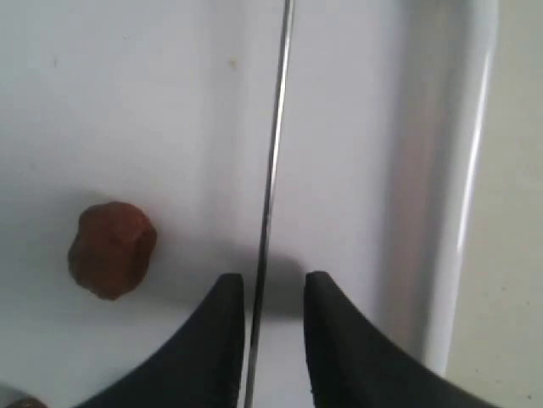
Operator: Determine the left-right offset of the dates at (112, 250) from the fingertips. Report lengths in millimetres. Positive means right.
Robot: -44
